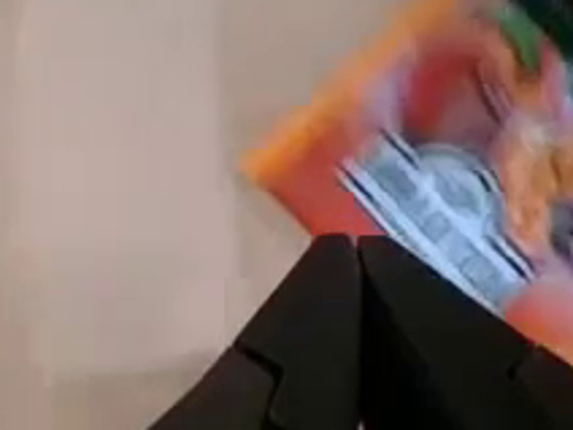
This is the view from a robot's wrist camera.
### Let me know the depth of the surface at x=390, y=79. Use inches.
5.9 in

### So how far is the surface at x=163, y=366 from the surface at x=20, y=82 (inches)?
2.6 in

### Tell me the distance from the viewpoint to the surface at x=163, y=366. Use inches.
6.1 in

